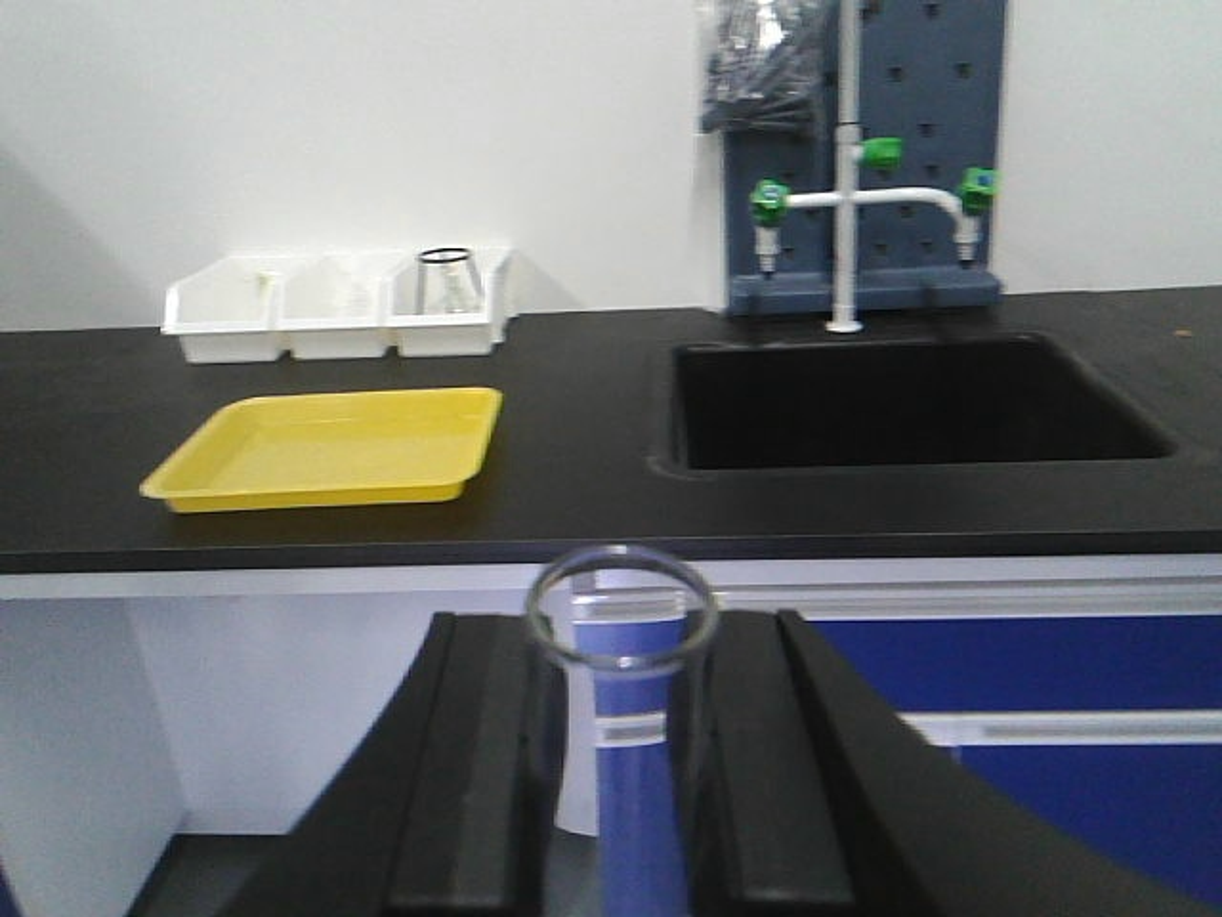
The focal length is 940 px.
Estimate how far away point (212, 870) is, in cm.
146.1
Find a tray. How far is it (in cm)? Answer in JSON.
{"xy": [413, 444], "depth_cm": 107.3}
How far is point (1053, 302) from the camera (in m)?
1.426
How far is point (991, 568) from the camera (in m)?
0.851
